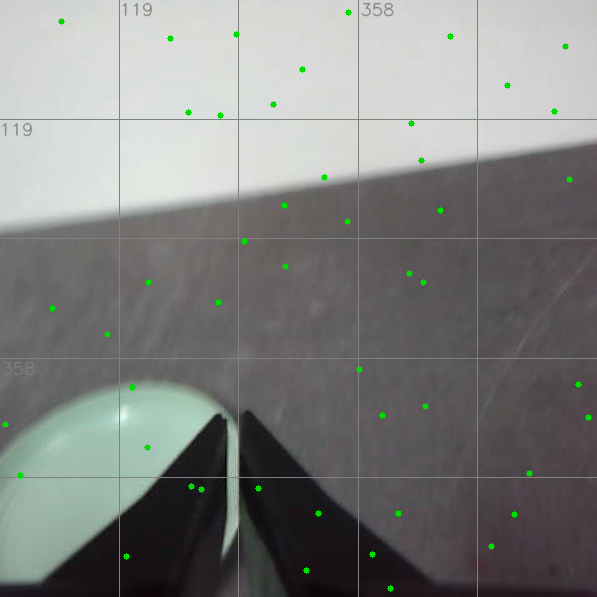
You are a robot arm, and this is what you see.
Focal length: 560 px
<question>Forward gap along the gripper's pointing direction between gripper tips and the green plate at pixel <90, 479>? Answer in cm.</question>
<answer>24 centimeters</answer>
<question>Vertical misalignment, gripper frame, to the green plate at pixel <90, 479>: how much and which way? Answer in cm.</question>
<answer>down 21 centimeters</answer>
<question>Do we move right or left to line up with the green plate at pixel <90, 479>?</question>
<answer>left</answer>
